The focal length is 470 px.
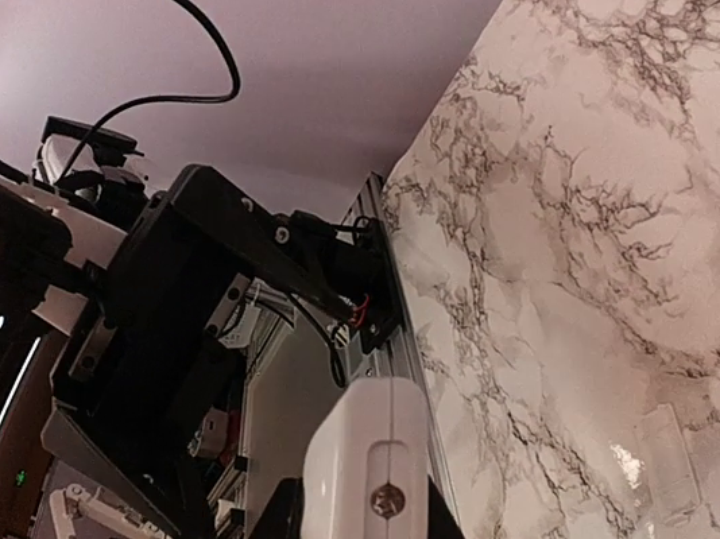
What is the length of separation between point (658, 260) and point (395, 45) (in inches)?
18.87

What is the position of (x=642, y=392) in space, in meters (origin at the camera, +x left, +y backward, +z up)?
(-0.149, -0.208, -0.065)

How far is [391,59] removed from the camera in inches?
23.34

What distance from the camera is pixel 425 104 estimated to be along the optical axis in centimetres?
63.7

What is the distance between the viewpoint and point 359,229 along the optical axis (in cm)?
61.7

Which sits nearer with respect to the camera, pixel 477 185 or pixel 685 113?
pixel 685 113

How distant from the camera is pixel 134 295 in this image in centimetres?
16.3

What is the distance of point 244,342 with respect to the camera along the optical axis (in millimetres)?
1085

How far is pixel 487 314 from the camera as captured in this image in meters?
0.353

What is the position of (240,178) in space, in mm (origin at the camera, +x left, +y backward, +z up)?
(184, -693, 141)

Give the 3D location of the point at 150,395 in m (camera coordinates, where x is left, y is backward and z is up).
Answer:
(0.088, -0.179, -0.054)

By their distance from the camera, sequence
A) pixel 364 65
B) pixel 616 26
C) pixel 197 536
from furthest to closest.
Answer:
1. pixel 364 65
2. pixel 616 26
3. pixel 197 536

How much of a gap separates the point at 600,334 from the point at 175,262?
0.231 m

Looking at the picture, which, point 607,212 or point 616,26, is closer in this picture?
point 607,212

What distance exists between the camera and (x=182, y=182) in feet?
0.519

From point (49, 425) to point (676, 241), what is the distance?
0.311m

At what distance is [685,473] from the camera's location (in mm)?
167

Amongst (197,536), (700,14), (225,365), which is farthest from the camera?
(700,14)

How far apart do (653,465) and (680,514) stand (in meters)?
0.030

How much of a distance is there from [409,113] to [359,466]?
2.079 feet

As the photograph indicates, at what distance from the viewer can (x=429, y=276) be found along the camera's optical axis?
1.492 ft

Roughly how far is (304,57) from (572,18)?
358 millimetres
